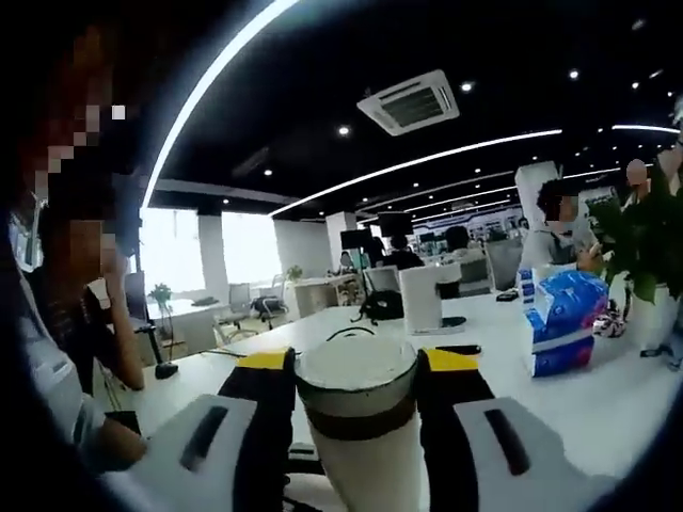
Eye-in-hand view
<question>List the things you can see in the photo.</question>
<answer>There is a gripper, a cup, a white table, a blue package, a leafy plant in a white pot, a computer mouse, chairs, people, windows, ceiling lights and an air vent.</answer>
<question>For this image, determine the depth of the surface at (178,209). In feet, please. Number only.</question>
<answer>12.3</answer>
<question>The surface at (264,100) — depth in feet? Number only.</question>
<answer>7.0</answer>
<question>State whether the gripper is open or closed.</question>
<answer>Partly open, around a cup</answer>
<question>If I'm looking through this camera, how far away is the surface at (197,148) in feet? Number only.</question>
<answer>8.5</answer>
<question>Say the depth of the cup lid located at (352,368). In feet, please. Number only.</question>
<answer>0.3</answer>
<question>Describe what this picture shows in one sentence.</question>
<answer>A gripper with yellow-marked tips is around a white cup with a brown band above a white table, in a busy office with a dark ceiling and several people.</answer>
